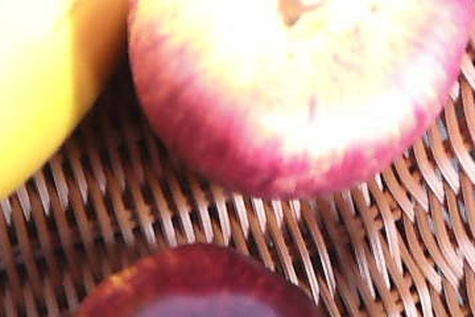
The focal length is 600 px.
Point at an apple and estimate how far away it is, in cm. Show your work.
Location: (298, 50)
Endpoints: (129, 62), (461, 62)
Apparent size = 461 − 129 = 332 px
True size ≈ 6.3 cm
Depth = focal length × true size / apparent size = 600 × 6.3 / 332 = 11.4 cm
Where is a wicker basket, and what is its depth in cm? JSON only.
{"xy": [457, 272], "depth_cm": 15.9}
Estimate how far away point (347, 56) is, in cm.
10.7
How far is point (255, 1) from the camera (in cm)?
10.7
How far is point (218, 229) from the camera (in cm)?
16.9
